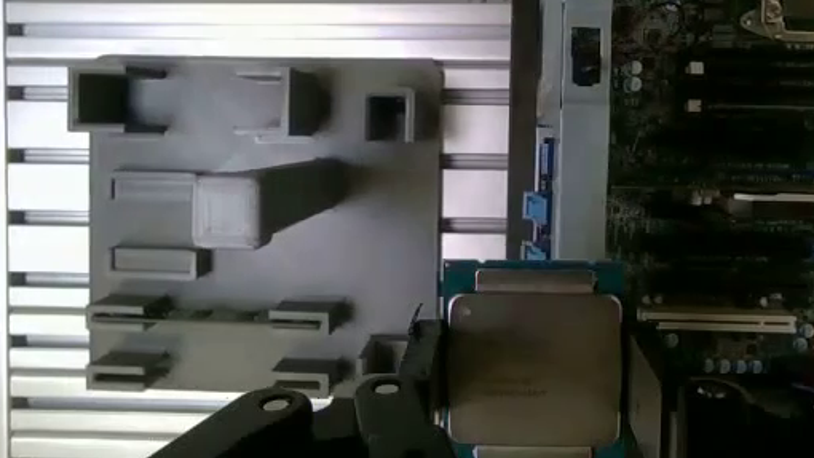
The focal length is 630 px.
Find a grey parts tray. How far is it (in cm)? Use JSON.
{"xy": [265, 195], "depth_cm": 25.4}
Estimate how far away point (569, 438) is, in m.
0.156
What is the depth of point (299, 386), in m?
0.370
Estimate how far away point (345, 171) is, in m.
0.383
